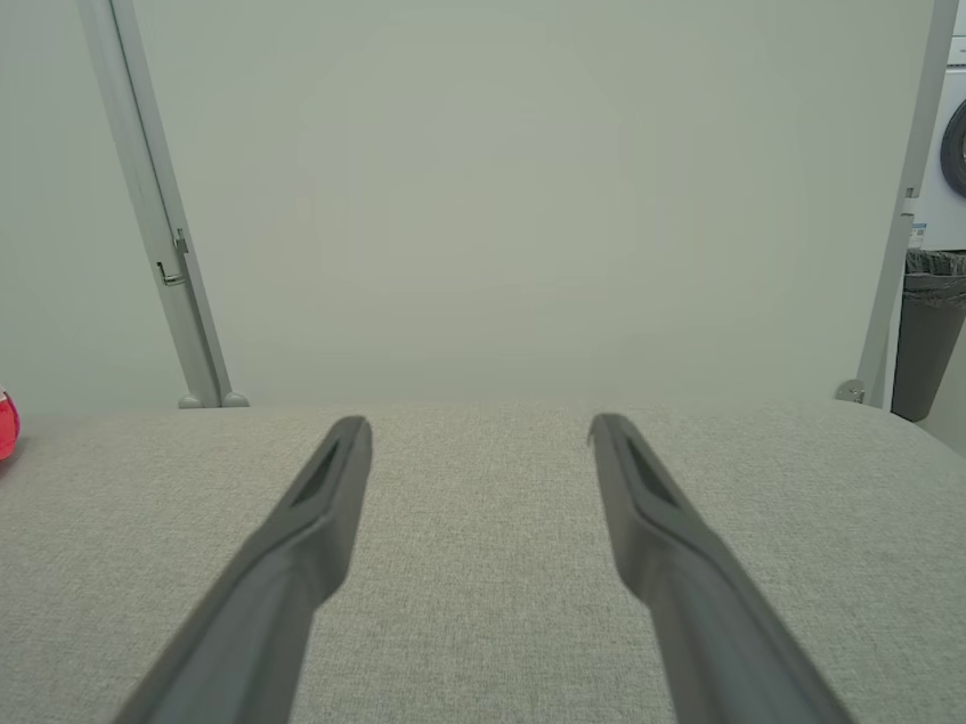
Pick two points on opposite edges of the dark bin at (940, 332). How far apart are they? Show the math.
Real size ≈ 26.4 cm
Edges: (934, 398), (948, 255)
Apparent size = √((948 − 934)² + (398 − 255)²) = 144 px
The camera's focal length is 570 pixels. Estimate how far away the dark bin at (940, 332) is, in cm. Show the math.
Distance from the camera = focal length × real size ÷ apparent size = 570 × 26.4 ÷ 144 = 104.5 cm
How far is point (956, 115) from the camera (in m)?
1.84
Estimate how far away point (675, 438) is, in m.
0.40
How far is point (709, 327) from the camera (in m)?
0.73
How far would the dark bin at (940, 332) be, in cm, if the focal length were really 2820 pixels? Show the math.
Distance from the camera = focal length × real size ÷ apparent size = 2820 × 26.4 ÷ 144 = 517.0 cm
